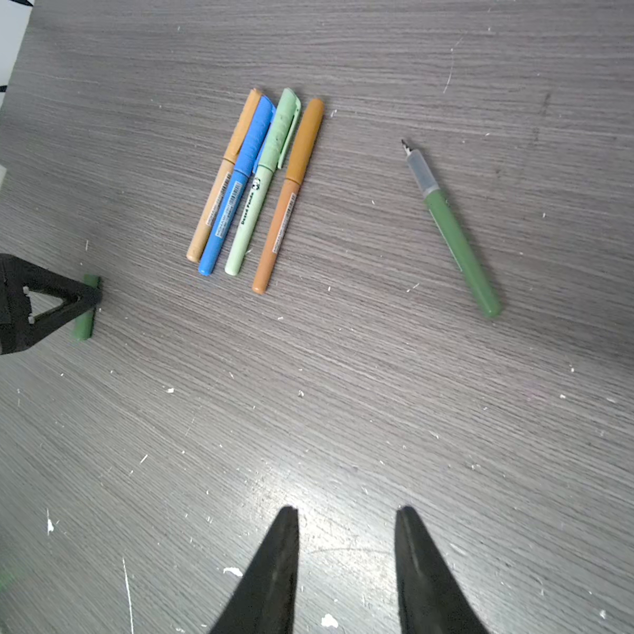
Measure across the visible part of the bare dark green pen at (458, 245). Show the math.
Actual size ≈ 12.1 cm
Edge pixels: (404, 141), (495, 316)
Size in the image = sqrt((495 - 404)^2 + (316 - 141)^2) = 197 px
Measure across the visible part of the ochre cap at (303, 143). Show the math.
Actual size ≈ 5.8 cm
Edge pixels: (292, 180), (318, 99)
Size in the image = sqrt((318 - 292)^2 + (180 - 99)^2) = 85 px
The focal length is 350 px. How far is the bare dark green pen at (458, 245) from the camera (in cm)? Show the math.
Distance from the camera = focal length * actual size / size in the image = 350 * 12.1 / 197 = 21.5 cm
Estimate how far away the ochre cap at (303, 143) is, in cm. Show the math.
Distance from the camera = focal length * actual size / size in the image = 350 * 5.8 / 85 = 23.9 cm
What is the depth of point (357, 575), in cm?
21.8
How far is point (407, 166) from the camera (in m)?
0.24
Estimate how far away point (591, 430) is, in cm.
18.4
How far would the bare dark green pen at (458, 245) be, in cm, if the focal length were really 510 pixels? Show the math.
Distance from the camera = focal length * actual size / size in the image = 510 * 12.1 / 197 = 31.3 cm
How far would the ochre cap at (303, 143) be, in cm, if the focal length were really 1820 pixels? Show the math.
Distance from the camera = focal length * actual size / size in the image = 1820 * 5.8 / 85 = 124.2 cm
